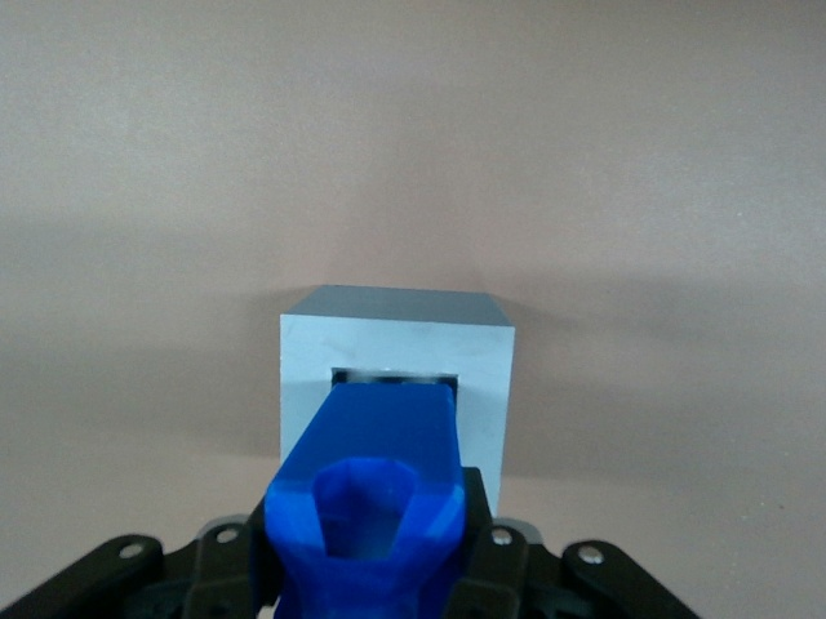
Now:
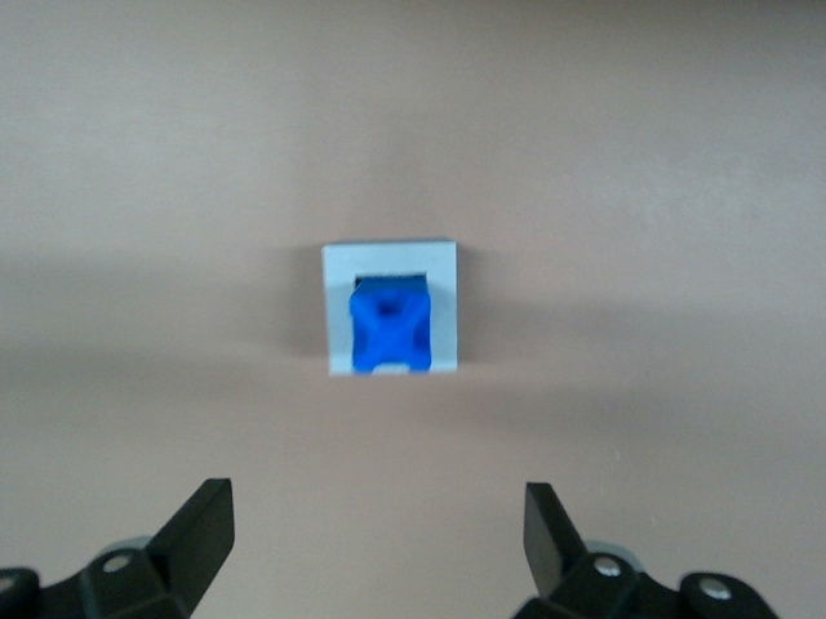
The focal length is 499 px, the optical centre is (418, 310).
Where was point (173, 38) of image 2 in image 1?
out of view
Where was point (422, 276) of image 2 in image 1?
[450, 380]
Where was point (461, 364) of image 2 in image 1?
[502, 476]
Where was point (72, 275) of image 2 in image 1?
out of view
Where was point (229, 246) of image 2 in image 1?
[153, 290]
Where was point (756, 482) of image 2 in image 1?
out of view
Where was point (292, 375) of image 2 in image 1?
[248, 481]
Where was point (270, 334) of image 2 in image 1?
[215, 421]
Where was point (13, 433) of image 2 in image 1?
out of view
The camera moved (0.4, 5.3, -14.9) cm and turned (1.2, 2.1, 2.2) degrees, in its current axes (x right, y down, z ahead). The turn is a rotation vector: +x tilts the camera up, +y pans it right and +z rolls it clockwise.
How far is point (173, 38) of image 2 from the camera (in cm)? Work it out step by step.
Same point in image 1: out of view, so can't triangulate
Depth ≈ 38.1 cm
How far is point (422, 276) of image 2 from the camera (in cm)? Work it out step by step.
Same point in image 1: (450, 380)
Lens distortion: small
With the camera's turn undone = (450, 380) rotated by (-1.2, -2.1, -2.2) degrees = (435, 390)
Shift in y = 390 − 276 = 114 px
Pixels from centre = 390 − 310 = 80 px
Depth = (focal length × move down − pixels from centre × move ahead) / shift = (499 × 5.3 − 80 × (-14.9)) / 114 = (2644.7 − (-1192)) / 114 = 3836.7 / 114 = 33.7 cm
